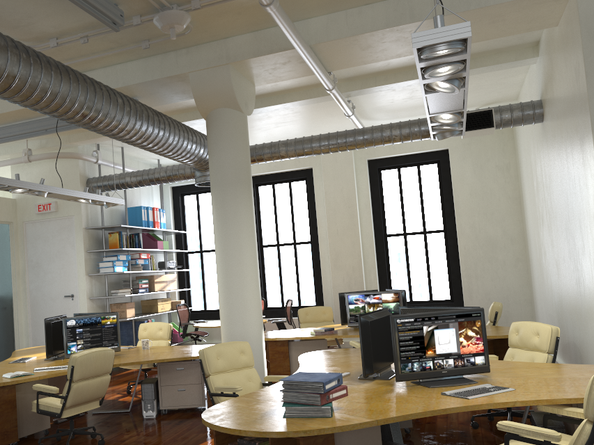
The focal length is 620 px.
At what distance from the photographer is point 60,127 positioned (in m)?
8.32

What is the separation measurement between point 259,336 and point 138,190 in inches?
286

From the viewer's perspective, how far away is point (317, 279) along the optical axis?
46.1 feet

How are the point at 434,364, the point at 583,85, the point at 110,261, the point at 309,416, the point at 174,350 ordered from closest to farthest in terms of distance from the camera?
the point at 309,416, the point at 434,364, the point at 583,85, the point at 174,350, the point at 110,261

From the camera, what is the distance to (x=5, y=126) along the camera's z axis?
27.9 feet

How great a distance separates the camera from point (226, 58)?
284 inches

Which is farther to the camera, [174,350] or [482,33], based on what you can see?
[174,350]

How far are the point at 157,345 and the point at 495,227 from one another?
7.26 meters

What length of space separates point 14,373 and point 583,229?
6188mm

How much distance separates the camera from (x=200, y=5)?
614 cm

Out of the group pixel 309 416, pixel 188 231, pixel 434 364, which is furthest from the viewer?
pixel 188 231

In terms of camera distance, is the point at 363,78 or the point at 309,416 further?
the point at 363,78

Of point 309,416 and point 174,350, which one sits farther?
point 174,350

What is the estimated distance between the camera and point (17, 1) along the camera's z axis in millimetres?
5541

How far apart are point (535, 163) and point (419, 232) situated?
3640mm

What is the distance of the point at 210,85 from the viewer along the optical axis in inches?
289

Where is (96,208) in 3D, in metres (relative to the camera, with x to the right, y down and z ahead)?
(-3.92, -0.28, 11.73)

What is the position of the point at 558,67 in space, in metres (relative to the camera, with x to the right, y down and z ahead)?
(2.85, -1.74, 7.74)

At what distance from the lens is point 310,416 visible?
4024 millimetres

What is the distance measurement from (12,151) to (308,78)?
583cm

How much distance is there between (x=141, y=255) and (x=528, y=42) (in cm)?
748

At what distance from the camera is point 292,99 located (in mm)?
9799

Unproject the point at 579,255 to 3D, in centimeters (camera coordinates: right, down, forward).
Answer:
(303, 37, 760)
